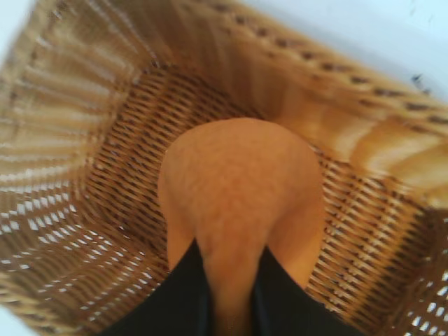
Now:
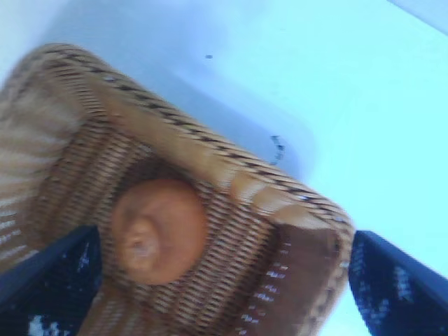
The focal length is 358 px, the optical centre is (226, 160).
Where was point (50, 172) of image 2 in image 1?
[107, 134]
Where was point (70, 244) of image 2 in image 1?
on the gripper
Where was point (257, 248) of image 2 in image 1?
[397, 243]
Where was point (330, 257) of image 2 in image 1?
out of view
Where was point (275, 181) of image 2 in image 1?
out of view
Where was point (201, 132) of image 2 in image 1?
[321, 56]
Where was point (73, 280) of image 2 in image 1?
on the gripper
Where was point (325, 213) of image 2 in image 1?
out of view
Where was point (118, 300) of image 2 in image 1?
hidden
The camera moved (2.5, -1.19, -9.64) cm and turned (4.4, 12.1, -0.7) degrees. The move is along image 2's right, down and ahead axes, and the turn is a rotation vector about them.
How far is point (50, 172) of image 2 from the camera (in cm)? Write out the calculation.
Same point in image 1: (107, 134)
Lens distortion: small
Without the rotation = (107, 134) rotated by (-4.4, -12.1, 0.7) degrees = (16, 158)
Disparity in x = 16 - 50 = -34 px
Pixels from centre = 16 - 226 = -210 px
Depth = (focal length · move right - pixels from centre · move ahead) / disparity = (358 · 2.5 - (-210) · (-9.64)) / (-34) = (895 - 2024.4) / (-34) = -1129.4 / (-34) = 33.2 cm
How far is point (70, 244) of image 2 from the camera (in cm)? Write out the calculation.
Same point in image 1: it moves with the camera, so can't triangulate
Depth ≈ 10.1 cm
